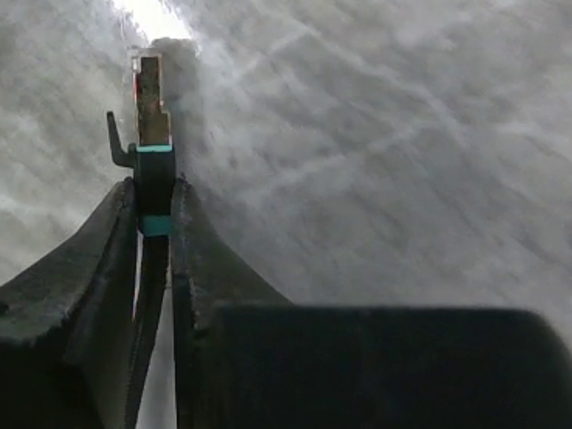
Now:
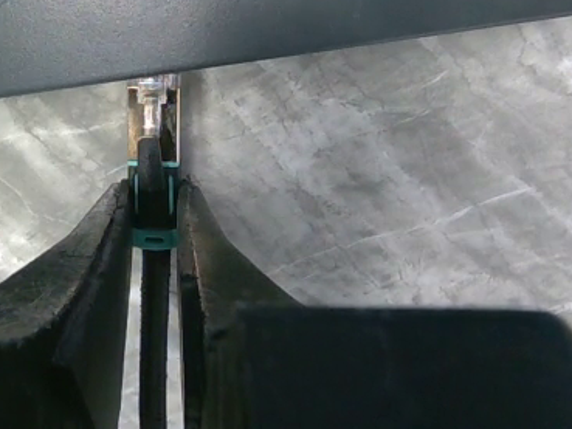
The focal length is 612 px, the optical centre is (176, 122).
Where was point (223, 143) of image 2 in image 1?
[38, 27]
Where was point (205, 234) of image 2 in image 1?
on the gripper
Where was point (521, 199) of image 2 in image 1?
[305, 40]
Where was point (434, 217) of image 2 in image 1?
[232, 72]
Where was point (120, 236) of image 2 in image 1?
on the gripper
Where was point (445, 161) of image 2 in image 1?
[230, 13]
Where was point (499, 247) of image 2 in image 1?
[297, 94]
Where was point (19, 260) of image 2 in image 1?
out of view
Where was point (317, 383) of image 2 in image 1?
on the gripper
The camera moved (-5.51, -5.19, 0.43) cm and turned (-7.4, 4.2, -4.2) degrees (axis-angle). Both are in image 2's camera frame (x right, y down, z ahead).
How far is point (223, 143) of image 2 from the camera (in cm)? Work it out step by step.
Same point in image 1: (38, 27)
Lens distortion: small
Corrected for the turn = (38, 27) rotated by (7.4, -4.2, 4.2) degrees = (-4, -71)
Disparity in x = -4 − 223 = -227 px
Pixels from centre = -4 − 176 = -180 px
Depth = (focal length × move right − pixels from centre × move ahead) / disparity = (612 × (-5.51) − (-180) × 0.43) / (-227) = (-3372.12 − (-77.4)) / (-227) = -3294.72 / (-227) = 14.5 cm
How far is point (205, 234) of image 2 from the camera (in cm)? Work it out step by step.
Same point in image 1: it moves with the camera, so can't triangulate
Depth by eye ≈ 10.6 cm
